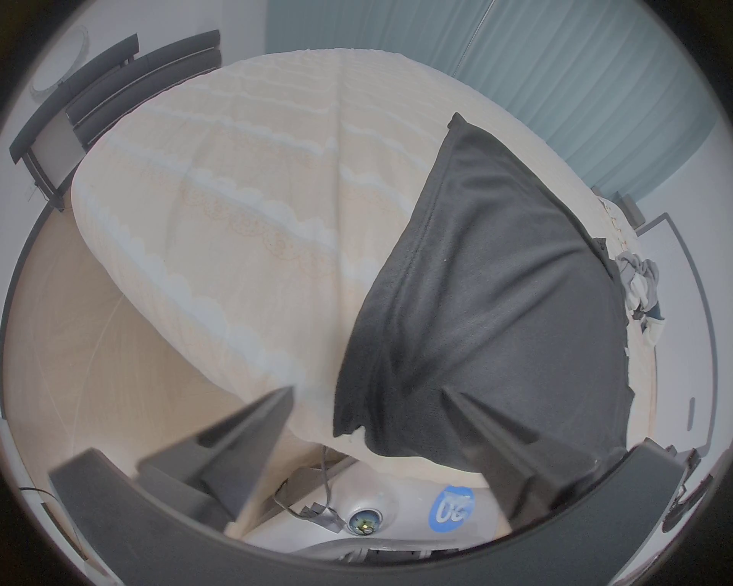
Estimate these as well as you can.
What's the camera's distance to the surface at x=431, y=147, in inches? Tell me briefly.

From the lens, the surface at x=431, y=147 is about 7.9 in away.

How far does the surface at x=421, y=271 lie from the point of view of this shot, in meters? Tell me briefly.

Along the camera's viewing axis, the surface at x=421, y=271 is 0.129 m out.

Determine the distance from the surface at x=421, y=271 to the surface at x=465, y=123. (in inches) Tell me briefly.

The estimated distance from the surface at x=465, y=123 to the surface at x=421, y=271 is 12.5 in.

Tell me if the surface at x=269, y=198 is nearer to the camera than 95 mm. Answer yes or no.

No.

